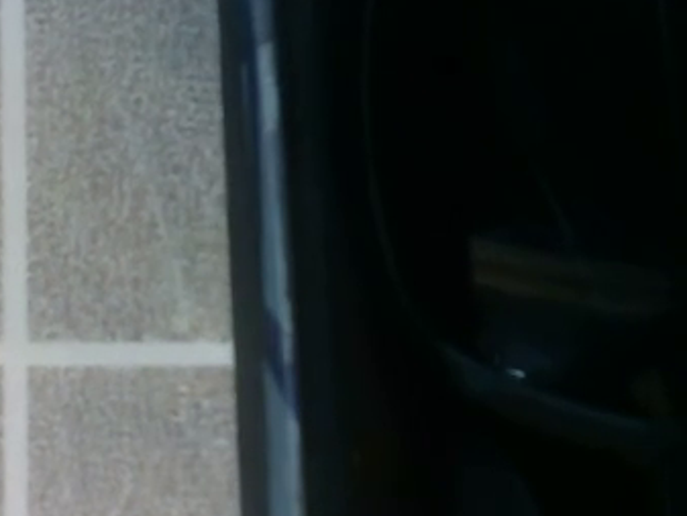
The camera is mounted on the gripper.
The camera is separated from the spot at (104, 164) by 5 in.
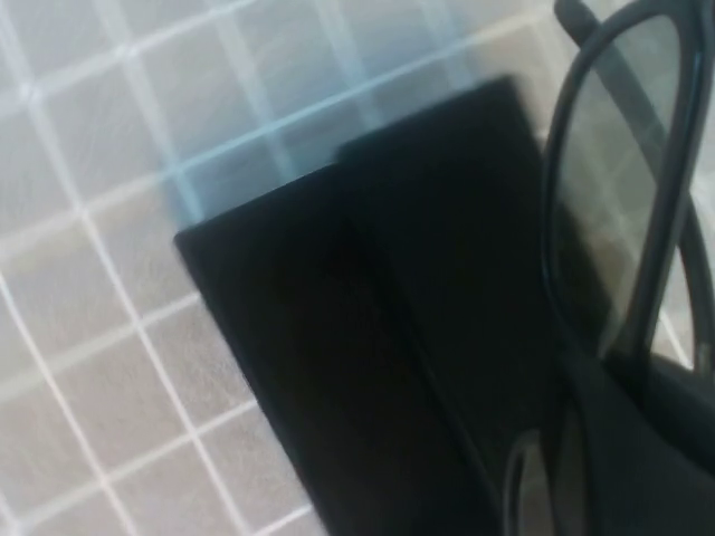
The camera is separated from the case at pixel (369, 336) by 11 in.
